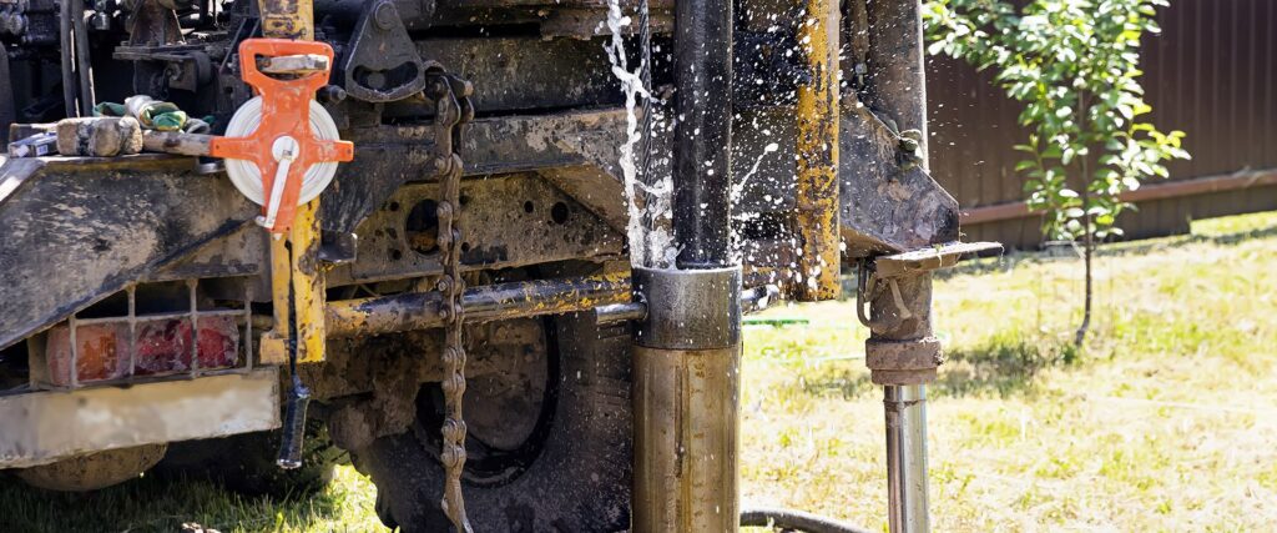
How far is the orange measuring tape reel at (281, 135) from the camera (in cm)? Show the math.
Edges: (281, 38), (281, 233)
Real span ≈ 36.2 cm
Span in the image = 233 - 38 = 195 px
Focal length ≈ 1610 px
Depth = focal length * real span / span in the image = 1610 * 36.2 / 195 = 298.9 cm
